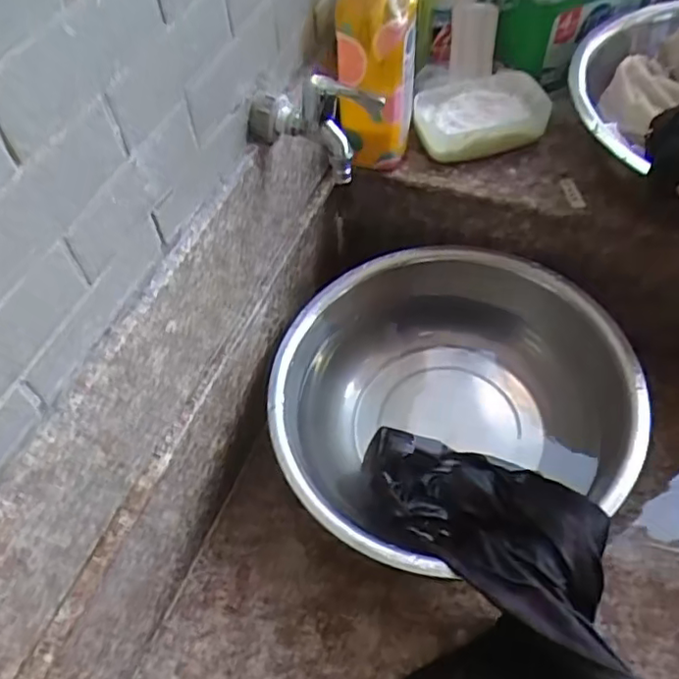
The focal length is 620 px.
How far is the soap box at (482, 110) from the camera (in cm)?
73.1
